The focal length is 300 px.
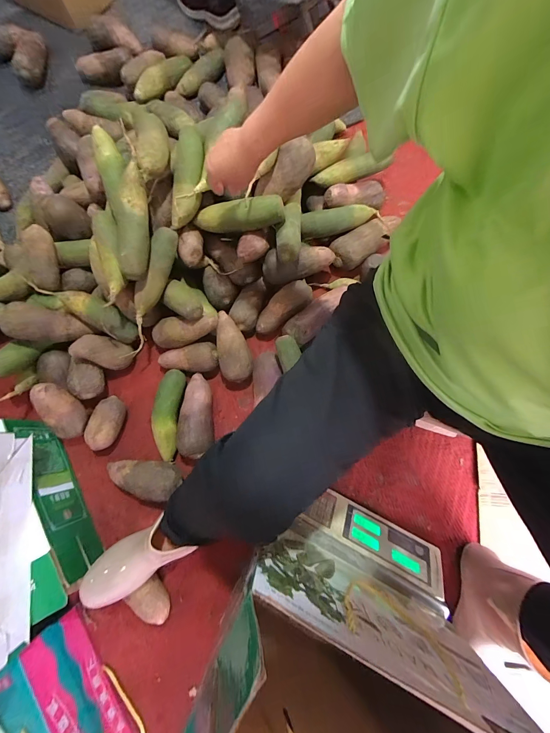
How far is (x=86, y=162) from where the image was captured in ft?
2.082

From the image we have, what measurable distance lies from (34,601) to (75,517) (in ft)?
0.456

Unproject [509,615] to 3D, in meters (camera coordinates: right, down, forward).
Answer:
(0.364, 0.386, 0.466)

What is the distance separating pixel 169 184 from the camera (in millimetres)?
660

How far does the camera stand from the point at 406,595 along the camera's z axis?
0.529m

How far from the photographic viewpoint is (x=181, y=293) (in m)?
0.645

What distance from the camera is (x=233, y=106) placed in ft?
1.995

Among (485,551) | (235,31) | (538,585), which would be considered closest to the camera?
(538,585)

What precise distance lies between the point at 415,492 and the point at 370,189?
0.723 m

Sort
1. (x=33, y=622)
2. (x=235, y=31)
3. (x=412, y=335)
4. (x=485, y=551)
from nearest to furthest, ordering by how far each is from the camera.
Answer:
(x=412, y=335)
(x=33, y=622)
(x=485, y=551)
(x=235, y=31)

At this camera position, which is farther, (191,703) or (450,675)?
(191,703)

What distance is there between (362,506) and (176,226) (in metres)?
0.709

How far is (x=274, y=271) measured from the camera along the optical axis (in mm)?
662

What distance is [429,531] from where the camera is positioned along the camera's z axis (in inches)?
25.05

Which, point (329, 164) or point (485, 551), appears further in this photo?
point (329, 164)

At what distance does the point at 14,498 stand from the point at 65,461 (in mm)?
170

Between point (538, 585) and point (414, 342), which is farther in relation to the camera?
point (538, 585)

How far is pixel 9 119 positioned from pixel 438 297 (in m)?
1.323

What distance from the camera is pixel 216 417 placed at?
70.3 centimetres

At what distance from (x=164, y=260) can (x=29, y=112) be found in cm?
78.6

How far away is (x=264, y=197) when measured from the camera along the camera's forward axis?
1.986 feet

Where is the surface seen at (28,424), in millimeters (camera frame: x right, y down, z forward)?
(-514, 120, 627)

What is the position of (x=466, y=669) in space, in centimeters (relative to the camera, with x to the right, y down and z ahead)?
(23.9, 38.0, 37.6)
